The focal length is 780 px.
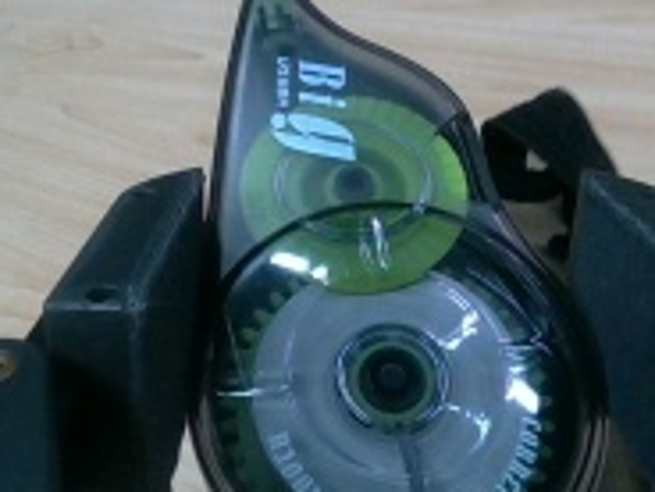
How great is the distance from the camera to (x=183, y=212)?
8.5 centimetres

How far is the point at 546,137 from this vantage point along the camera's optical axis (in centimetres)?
20.4

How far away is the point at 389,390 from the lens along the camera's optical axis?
0.08 meters

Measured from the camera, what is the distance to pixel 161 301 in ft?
0.24

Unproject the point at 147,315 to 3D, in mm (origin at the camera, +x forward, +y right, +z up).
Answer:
(69, -16, -6)

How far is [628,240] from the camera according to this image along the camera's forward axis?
8.5 cm

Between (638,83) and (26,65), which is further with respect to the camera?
(26,65)

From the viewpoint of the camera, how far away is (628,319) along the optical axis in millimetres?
84

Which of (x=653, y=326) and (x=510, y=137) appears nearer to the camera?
(x=653, y=326)

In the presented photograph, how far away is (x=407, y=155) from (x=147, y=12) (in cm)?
38.0

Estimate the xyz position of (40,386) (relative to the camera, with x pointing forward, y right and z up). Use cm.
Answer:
(6.2, -2.3, -1.1)

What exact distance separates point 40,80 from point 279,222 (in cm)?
36.6

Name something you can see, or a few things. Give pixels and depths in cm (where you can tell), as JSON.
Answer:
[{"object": "clear teardrop-shaped correction tape dispenser", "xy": [368, 344]}, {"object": "black pencil pouch", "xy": [539, 137], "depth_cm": 20.5}]

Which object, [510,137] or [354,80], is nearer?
[354,80]

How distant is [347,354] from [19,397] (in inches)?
1.31

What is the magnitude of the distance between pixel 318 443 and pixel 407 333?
14 millimetres

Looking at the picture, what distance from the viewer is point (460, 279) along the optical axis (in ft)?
0.27

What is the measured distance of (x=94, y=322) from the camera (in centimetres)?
6.7
